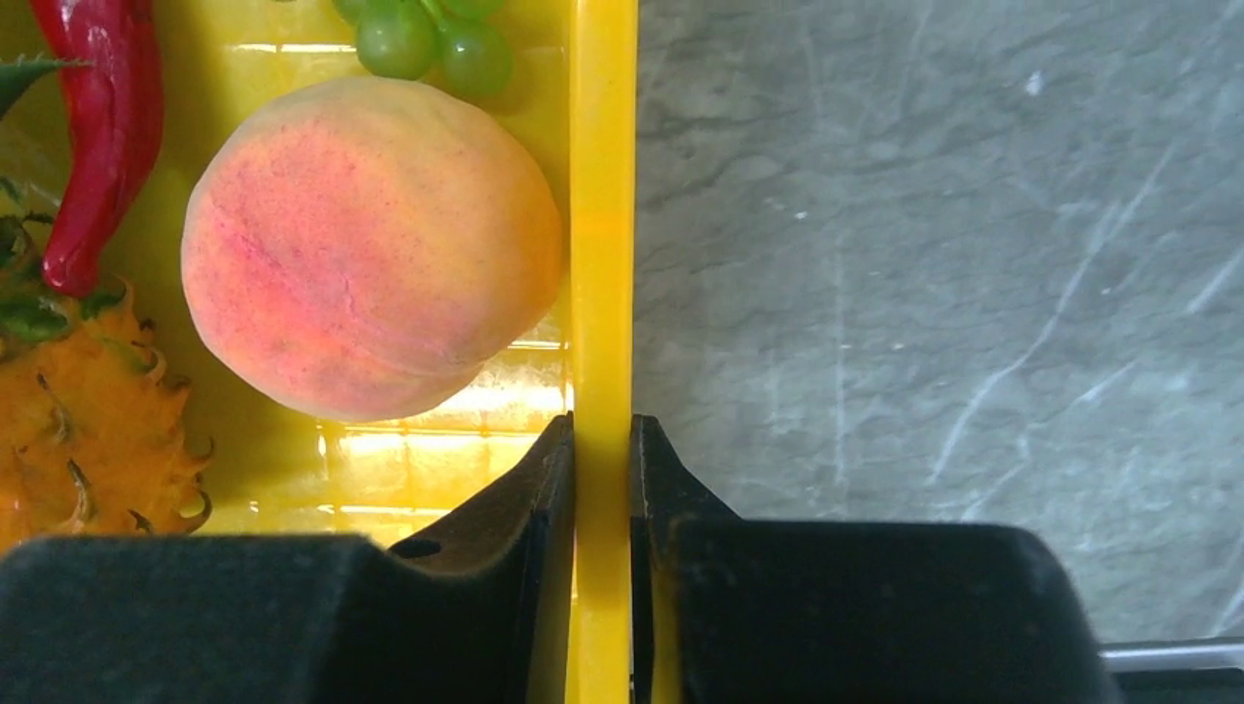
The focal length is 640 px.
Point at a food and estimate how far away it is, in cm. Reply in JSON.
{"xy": [373, 257], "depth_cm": 12.0}
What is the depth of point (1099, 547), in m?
0.241
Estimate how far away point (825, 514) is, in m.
0.230
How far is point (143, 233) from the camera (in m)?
0.176
